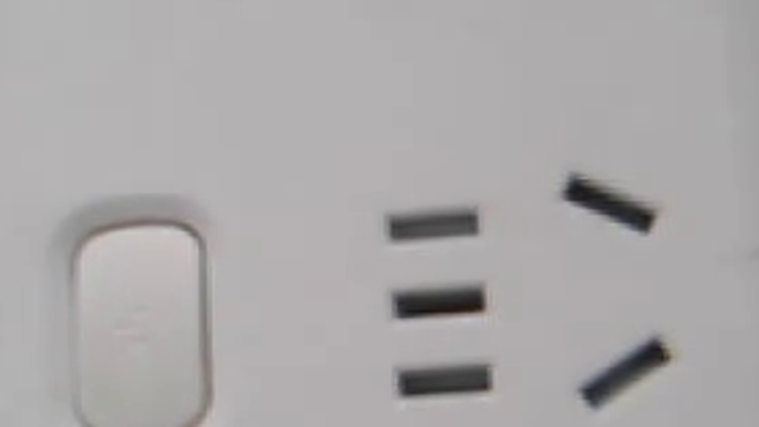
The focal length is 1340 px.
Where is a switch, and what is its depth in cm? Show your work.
Position in the image: (140, 270)
Edges: (78, 333), (208, 330)
Size in the image = sqrt((208 - 78)^2 + (333 - 330)^2) = 130 px
True size: about 1.0 cm
Distance = focal length * true size / size in the image = 1340 * 1.0 / 130 = 10.3 cm
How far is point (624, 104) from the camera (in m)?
0.104
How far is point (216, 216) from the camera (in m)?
0.106
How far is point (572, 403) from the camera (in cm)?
10.0
